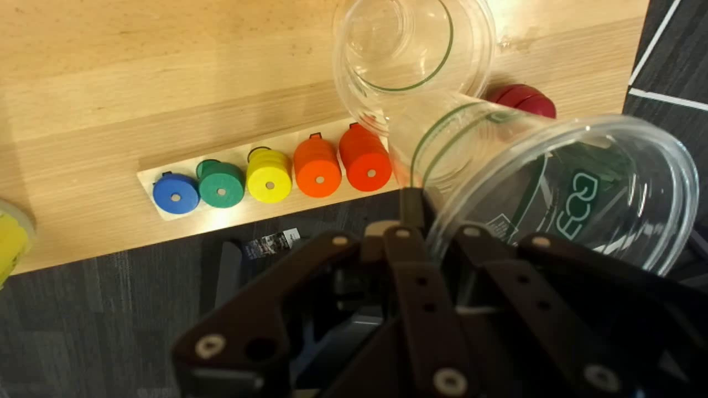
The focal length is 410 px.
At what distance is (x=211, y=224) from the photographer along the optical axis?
377 millimetres

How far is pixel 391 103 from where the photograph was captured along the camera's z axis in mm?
337

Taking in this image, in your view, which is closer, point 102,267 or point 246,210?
point 246,210

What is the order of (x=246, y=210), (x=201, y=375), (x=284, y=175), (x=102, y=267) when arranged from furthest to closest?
(x=102, y=267) → (x=246, y=210) → (x=284, y=175) → (x=201, y=375)

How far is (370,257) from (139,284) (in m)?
1.20

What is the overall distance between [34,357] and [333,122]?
4.580ft

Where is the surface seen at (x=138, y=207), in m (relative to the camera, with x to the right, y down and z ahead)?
(-0.190, 0.006, 0.356)

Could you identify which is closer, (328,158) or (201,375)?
(201,375)

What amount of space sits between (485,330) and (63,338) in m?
1.47

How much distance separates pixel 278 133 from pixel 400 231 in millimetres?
231

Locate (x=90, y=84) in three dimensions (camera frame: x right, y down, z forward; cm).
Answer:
(-19.5, -8.6, 30.1)

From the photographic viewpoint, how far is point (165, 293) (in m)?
1.17

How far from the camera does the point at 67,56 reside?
0.29 m

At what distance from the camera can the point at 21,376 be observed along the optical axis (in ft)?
4.10

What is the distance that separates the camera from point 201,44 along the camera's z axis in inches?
11.75

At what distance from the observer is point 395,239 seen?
0.401 feet

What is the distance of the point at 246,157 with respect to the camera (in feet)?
1.11

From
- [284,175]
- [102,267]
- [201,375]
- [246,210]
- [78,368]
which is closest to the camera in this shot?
[201,375]

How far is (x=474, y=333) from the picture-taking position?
0.09 metres

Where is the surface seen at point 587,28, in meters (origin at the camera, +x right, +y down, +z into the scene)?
(0.203, -0.150, 0.354)

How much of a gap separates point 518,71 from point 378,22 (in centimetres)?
14.2

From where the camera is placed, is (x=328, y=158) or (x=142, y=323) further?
(x=142, y=323)

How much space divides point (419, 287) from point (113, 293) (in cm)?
127.5
